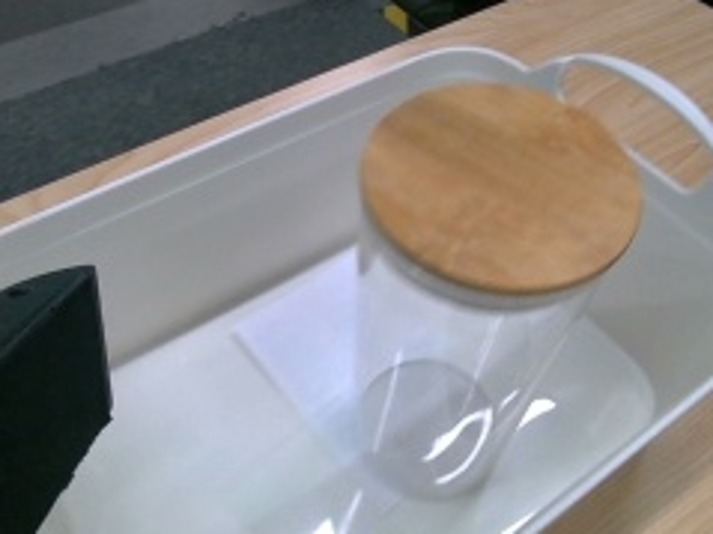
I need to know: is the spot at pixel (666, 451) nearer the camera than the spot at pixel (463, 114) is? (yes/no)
No
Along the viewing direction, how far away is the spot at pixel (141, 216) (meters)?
0.246
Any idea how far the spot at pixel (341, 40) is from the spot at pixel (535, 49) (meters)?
1.073
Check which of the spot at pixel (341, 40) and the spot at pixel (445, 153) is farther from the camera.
spot at pixel (341, 40)
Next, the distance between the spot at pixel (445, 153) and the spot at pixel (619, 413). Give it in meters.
0.184
